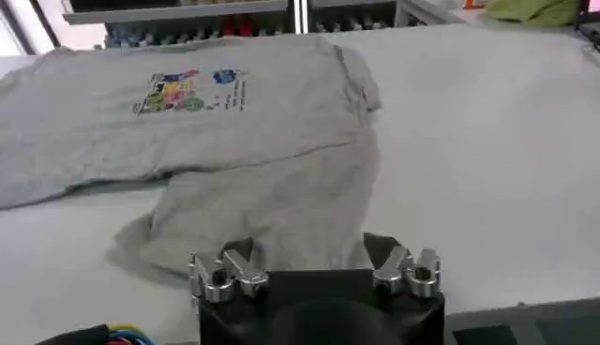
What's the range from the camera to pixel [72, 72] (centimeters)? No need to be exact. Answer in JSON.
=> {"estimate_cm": 53}
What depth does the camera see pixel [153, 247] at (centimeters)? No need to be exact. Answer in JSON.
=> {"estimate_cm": 24}
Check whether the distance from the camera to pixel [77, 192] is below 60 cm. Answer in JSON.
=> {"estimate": true}
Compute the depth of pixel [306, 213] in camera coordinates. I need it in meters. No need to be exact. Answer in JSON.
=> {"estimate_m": 0.26}
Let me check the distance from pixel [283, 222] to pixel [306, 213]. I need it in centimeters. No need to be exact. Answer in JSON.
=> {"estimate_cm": 2}
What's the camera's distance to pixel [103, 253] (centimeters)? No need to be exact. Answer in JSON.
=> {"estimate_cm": 24}
